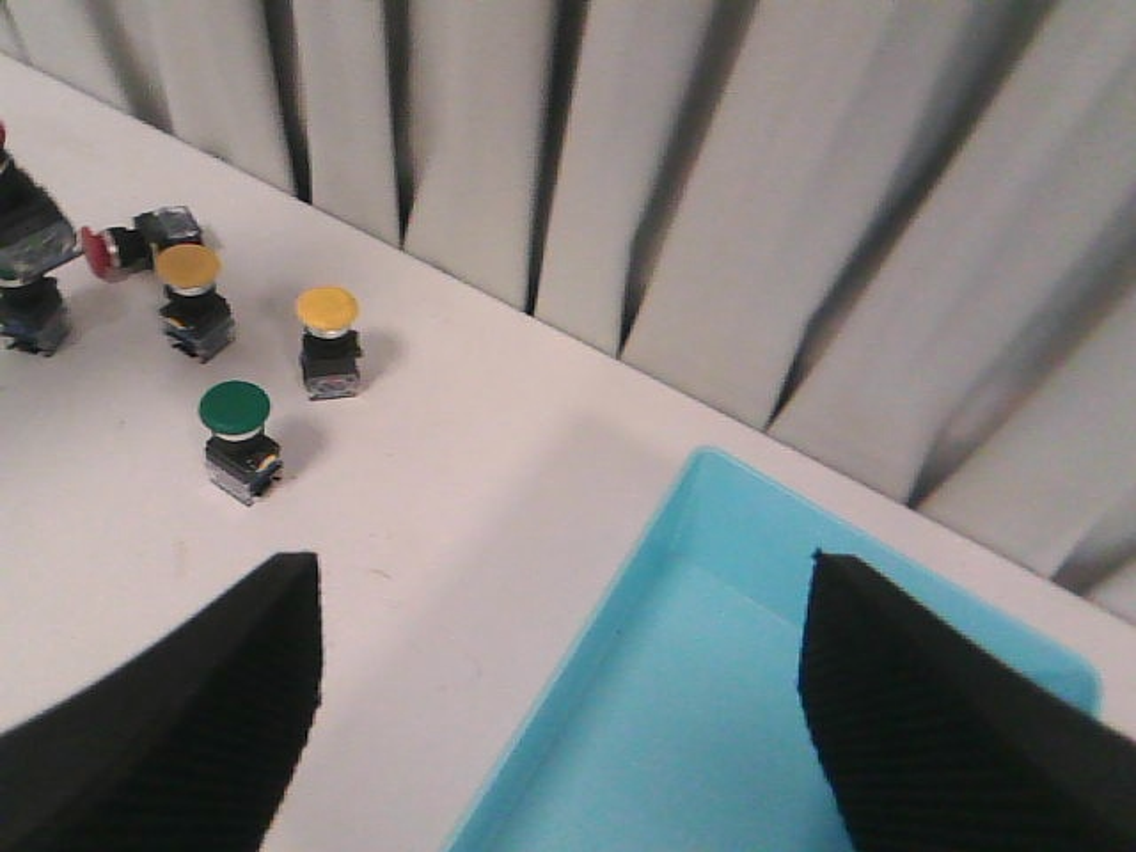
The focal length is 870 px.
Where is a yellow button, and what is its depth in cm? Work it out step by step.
Location: (325, 309)
Opposite edges: (297, 308), (357, 308)
Apparent size = 357 - 297 = 60 px
Physical size ~ 3.8 cm
Depth = focal length * physical size / apparent size = 870 * 3.8 / 60 = 55.1 cm
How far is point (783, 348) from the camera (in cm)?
60.0
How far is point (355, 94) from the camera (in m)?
0.619
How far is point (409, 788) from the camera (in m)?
0.462
